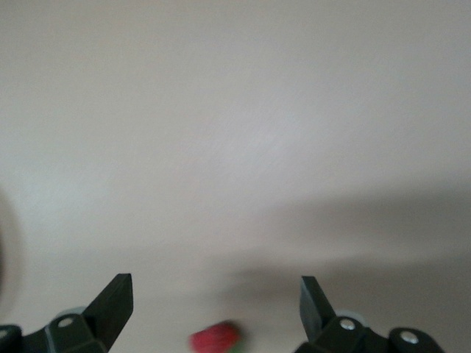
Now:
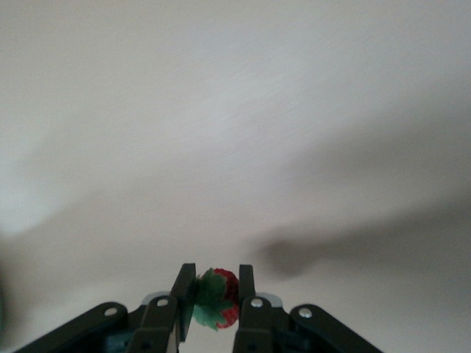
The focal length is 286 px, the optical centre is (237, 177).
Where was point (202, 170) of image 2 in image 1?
[252, 201]
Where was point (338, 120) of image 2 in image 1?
[397, 186]
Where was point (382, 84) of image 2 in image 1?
[446, 165]
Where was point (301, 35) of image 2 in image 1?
[380, 103]
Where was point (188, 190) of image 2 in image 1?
[232, 216]
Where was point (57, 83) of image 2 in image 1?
[124, 82]
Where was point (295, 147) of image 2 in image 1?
[350, 201]
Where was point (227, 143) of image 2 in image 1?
[283, 181]
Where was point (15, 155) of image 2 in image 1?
[57, 138]
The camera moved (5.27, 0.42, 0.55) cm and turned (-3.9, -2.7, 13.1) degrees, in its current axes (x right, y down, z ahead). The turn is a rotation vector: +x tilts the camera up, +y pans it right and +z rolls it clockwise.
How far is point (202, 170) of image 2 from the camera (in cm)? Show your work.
In image 1: (252, 201)
Lens distortion: small
Corrected for the turn = (252, 201) rotated by (3.9, 2.7, -13.1) degrees = (268, 176)
Shift in x = 268 − 202 = 66 px
Pixels from centre = 268 − 237 = 31 px
Depth = (focal length × move right − pixels from centre × move ahead) ÷ shift = (286 × 5.27 − 31 × 0.55) ÷ 66 = (1507.22 − 17.05) ÷ 66 = 1490.17 ÷ 66 = 22.6 cm
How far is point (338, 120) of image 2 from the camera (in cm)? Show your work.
In image 1: (397, 186)
Lens distortion: small
Corrected for the turn = (397, 186) rotated by (3.9, 2.7, -13.1) degrees = (411, 127)
Shift in x = 411 − 338 = 73 px
Pixels from centre = 411 − 237 = 174 px
Depth = (focal length × move right − pixels from centre × move ahead) ÷ shift = (286 × 5.27 − 174 × 0.55) ÷ 73 = (1507.22 − 95.7) ÷ 73 = 1411.52 ÷ 73 = 19.3 cm
